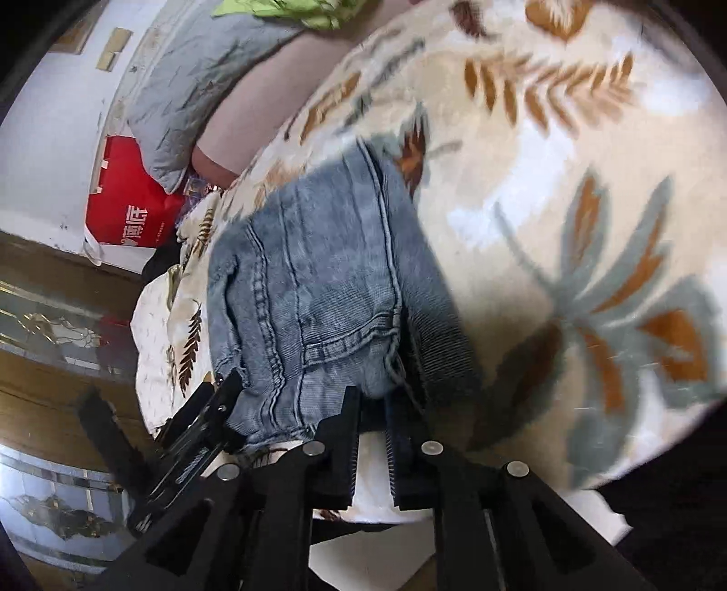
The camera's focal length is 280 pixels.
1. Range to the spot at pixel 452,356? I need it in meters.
0.128 meters, roughly.
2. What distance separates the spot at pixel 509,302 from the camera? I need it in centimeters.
Around 12.4 centimeters.
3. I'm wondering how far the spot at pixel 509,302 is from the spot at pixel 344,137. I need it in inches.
Estimated: 9.3 inches.
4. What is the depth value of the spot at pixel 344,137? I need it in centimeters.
Maybe 24.5 centimeters.
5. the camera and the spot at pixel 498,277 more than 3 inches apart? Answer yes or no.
yes
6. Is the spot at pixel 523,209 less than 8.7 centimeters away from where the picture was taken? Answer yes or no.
no
